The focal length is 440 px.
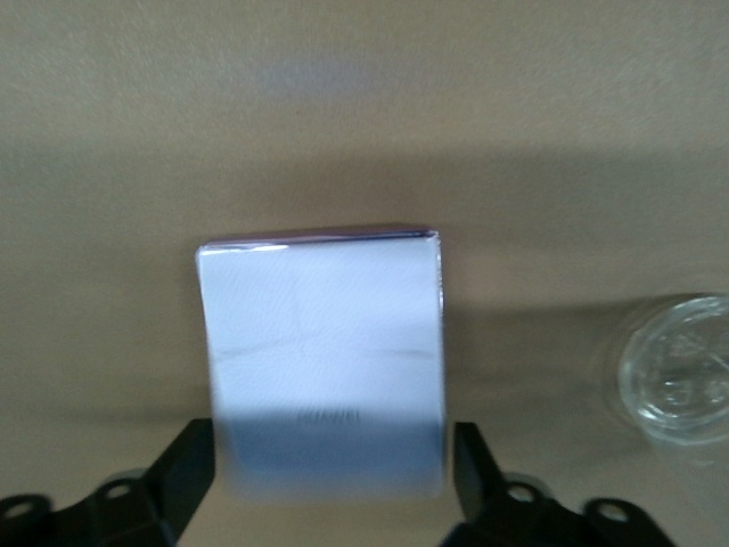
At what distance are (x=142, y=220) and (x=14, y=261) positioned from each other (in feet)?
0.16

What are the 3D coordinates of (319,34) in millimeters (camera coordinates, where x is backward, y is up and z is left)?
(-131, 72, 14)

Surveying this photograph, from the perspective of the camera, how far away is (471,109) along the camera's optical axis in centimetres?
13.9

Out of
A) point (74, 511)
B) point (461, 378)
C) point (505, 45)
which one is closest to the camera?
point (74, 511)

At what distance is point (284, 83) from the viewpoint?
0.442 ft

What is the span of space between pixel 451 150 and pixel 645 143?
0.06m

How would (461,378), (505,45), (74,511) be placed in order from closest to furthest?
(74,511)
(505,45)
(461,378)

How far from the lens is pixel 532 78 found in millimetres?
136

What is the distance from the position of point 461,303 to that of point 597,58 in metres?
0.09

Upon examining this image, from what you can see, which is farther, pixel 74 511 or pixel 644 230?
pixel 644 230

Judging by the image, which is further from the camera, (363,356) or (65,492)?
(65,492)

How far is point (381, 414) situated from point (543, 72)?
11.5 centimetres

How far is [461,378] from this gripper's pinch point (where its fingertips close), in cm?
5.1

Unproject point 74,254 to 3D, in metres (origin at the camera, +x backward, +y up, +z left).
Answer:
(-0.149, 0.007, 0.100)

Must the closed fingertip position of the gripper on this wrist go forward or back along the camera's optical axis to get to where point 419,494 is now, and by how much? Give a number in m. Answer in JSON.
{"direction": "forward", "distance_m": 0.022}

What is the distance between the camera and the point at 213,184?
14.3 centimetres

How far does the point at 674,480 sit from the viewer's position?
18.7 cm

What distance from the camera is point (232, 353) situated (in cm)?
12.4

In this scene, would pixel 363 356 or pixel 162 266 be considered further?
pixel 162 266

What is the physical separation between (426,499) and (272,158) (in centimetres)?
15.1

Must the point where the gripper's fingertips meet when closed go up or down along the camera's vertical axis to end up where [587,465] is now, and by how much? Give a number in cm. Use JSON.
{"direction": "down", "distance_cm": 2.0}

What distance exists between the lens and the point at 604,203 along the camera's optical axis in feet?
0.49

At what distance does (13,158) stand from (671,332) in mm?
235

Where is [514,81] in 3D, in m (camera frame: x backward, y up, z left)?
(-0.136, 0.060, -0.046)

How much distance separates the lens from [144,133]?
0.14 meters

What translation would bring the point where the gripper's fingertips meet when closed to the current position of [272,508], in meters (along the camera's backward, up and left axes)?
(-0.022, -0.039, 0.029)

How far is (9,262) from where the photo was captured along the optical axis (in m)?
0.15
